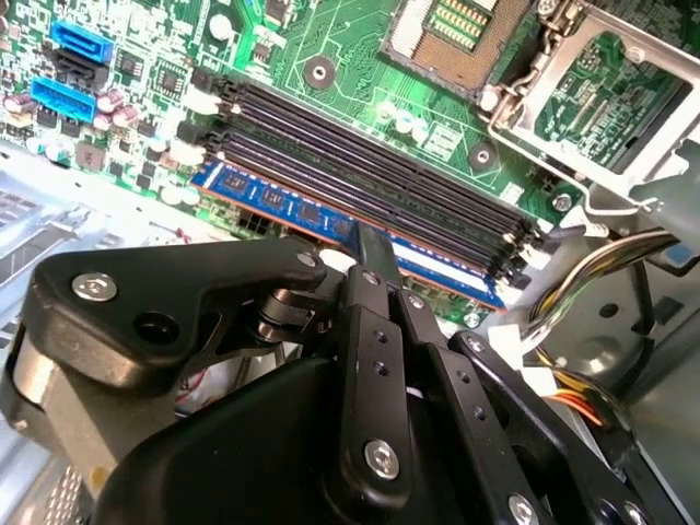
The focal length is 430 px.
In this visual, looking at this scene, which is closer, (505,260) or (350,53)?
(350,53)

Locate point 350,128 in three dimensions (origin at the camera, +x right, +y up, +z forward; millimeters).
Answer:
(1, 54, 175)

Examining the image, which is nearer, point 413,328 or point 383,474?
point 383,474

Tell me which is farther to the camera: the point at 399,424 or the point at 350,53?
the point at 350,53

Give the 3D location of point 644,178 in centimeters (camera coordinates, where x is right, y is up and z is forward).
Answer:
(11.1, 3.1, 16.1)

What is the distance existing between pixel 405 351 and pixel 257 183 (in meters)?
0.097

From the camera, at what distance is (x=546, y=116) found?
0.573 ft

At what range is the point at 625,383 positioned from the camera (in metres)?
0.254

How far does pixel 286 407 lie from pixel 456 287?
117mm

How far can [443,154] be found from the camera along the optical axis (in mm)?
182

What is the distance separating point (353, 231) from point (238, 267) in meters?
0.076

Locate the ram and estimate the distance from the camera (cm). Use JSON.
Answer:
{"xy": [288, 208], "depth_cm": 16.6}

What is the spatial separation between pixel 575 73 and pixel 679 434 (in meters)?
0.193

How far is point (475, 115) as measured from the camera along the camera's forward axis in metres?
0.175

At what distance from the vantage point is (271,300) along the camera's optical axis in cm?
10.7

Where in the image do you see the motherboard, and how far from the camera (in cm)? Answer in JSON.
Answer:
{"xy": [360, 66], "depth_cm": 16.5}

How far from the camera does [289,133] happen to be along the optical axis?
174mm

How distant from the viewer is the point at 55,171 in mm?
197

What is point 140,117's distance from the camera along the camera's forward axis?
17.5cm
